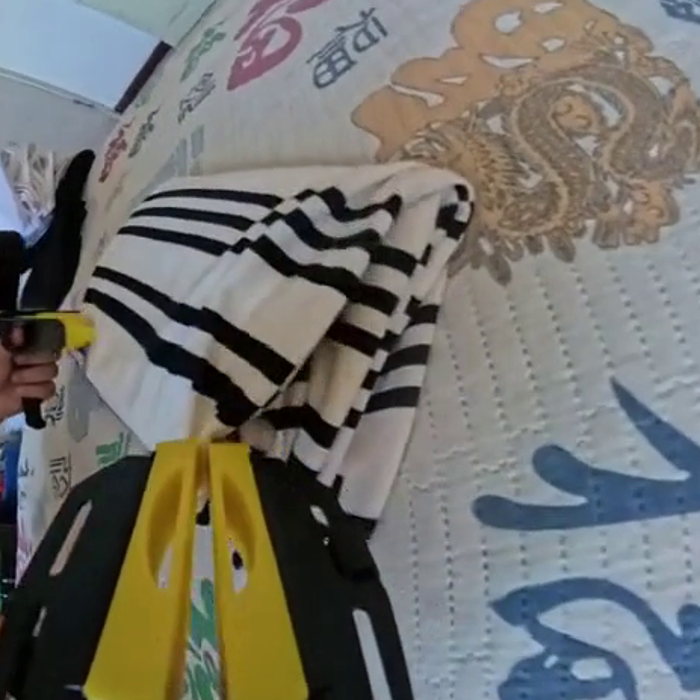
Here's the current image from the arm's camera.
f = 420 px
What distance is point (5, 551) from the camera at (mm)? Around 734 mm
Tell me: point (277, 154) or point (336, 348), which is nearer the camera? Point (336, 348)
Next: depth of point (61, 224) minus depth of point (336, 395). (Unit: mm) Around 441 mm
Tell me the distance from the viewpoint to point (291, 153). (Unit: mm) Around 272 mm
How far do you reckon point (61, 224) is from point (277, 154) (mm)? Around 536 mm
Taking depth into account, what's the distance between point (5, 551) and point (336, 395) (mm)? Around 1129 mm
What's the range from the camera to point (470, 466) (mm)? Around 147 mm
